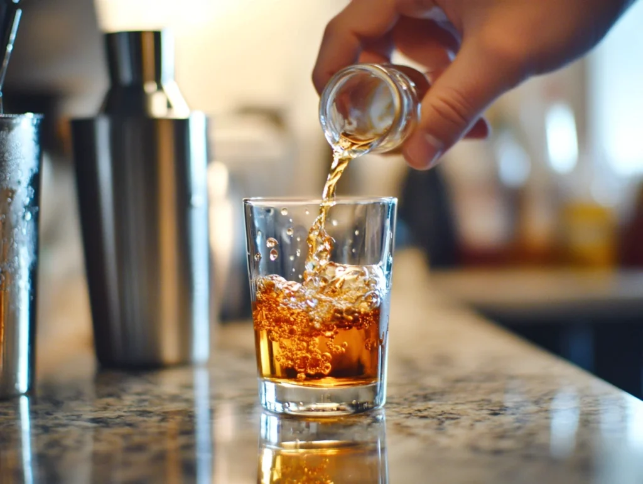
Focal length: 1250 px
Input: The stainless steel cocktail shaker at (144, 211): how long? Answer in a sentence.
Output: Lengthwise, the stainless steel cocktail shaker at (144, 211) comes in at around 19 cm.
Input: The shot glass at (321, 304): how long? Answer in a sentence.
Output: Lengthwise, the shot glass at (321, 304) comes in at around 10 cm.
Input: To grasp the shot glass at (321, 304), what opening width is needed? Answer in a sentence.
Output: For the shot glass at (321, 304), the width is 7 cm.
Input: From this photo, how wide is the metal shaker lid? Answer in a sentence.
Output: The real-world width of the metal shaker lid is close to 4 cm.
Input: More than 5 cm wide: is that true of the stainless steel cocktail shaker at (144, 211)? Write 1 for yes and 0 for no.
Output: 1
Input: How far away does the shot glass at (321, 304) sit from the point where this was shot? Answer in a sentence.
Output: From the lens, the shot glass at (321, 304) is about 60 cm away.
